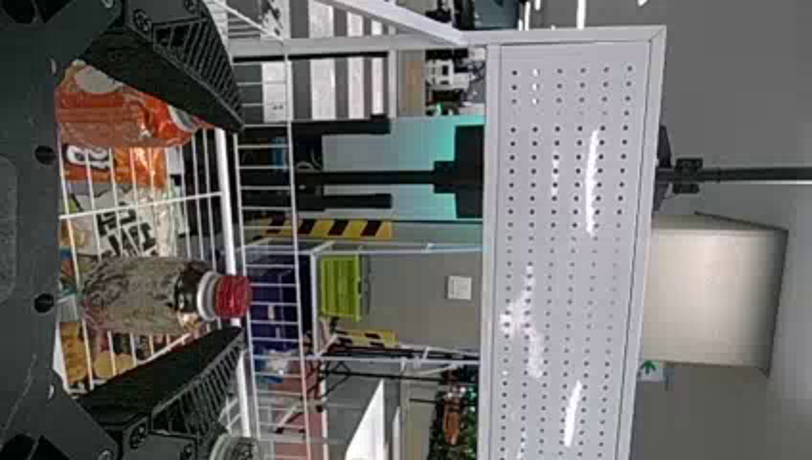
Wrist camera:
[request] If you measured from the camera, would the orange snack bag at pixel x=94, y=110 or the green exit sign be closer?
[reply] Pretty sure it's the orange snack bag.
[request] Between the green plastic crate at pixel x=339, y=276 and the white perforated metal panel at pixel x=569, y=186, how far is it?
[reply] About 162.1 cm.
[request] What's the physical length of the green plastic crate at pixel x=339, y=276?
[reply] It's about 29.7 cm long.
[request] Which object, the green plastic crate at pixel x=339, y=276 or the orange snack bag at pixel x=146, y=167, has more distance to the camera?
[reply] The green plastic crate, I'd say.
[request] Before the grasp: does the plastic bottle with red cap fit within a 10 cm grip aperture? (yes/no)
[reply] Yes
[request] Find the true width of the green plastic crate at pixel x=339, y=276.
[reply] Looks like 19.2 cm.
